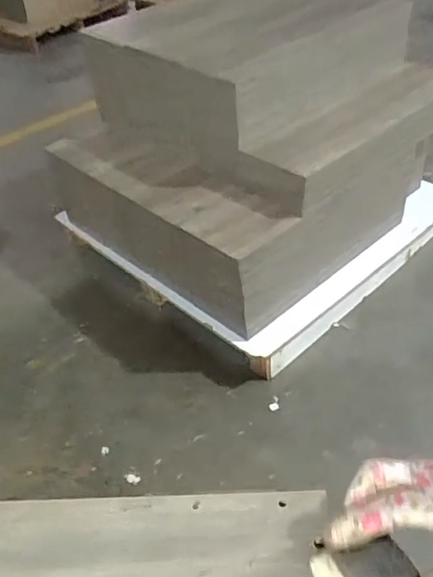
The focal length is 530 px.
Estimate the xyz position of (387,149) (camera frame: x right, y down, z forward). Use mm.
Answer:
(474, -377, 1484)

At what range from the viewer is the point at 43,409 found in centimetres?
147.1

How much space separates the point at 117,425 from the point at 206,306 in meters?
0.419

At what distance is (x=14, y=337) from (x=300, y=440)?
0.993 m

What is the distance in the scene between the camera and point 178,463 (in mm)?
1361

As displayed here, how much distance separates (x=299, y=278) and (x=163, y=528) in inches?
47.00

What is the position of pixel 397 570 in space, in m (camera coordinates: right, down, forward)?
(0.111, 0.173, 0.300)

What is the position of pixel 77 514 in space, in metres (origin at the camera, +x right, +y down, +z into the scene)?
(-0.102, 0.166, 0.372)

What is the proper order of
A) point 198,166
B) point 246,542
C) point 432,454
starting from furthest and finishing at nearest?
point 198,166
point 432,454
point 246,542

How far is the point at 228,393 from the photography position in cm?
151.1

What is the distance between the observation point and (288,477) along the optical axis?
1304 millimetres

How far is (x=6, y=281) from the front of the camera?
2.104m

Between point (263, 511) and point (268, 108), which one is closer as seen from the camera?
point (263, 511)

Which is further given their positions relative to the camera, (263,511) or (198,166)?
(198,166)

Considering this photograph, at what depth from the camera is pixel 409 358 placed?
146.3 cm

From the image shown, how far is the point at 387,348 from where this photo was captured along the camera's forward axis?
150.6 centimetres

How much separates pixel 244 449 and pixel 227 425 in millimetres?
85

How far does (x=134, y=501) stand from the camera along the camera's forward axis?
37.6 centimetres

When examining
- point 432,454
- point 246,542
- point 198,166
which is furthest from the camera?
point 198,166

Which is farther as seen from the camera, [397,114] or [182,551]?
[397,114]

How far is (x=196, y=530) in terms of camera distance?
1.169 ft

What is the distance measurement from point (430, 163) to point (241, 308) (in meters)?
1.048

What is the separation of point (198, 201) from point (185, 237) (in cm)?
14.3
